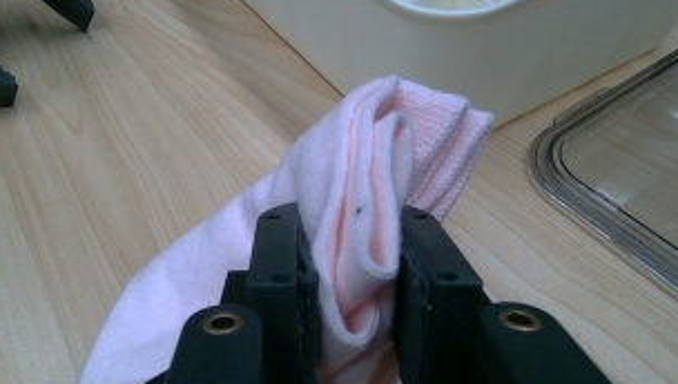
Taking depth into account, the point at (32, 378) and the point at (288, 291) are 15.2 centimeters apart.
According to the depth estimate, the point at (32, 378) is 16.6 centimeters from the camera.
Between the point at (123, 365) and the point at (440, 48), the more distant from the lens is the point at (440, 48).
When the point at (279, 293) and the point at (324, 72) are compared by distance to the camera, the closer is the point at (279, 293).
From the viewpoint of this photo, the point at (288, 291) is 7.0 centimeters away.
